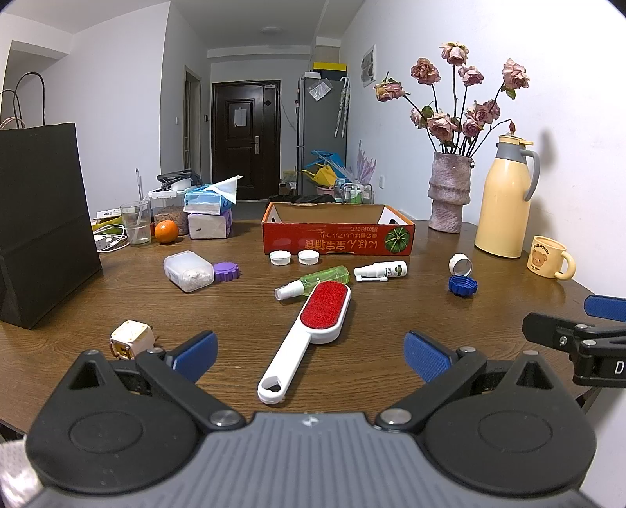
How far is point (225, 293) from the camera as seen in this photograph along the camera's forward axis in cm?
45.7

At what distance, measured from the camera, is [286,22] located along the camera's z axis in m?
2.88

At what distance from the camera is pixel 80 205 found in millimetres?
444

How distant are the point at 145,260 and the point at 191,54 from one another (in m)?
3.86

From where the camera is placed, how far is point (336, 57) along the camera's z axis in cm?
323.6

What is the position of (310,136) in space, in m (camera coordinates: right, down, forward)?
(-0.009, -1.394, 3.069)

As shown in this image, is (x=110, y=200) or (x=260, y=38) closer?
(x=110, y=200)

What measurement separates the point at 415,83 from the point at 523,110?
0.92 m

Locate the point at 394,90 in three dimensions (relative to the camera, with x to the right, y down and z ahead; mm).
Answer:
(195, -402, 587)

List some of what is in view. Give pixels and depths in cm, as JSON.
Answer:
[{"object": "brush", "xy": [309, 332], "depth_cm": 33.2}]

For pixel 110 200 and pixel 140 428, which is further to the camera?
pixel 110 200

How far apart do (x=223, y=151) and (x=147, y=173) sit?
224.0cm

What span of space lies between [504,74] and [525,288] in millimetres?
533

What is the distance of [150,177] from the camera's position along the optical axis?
8.362ft

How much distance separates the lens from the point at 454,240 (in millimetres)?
756

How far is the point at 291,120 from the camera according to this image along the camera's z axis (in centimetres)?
450.7

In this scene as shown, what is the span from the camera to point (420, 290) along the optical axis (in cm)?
47.9
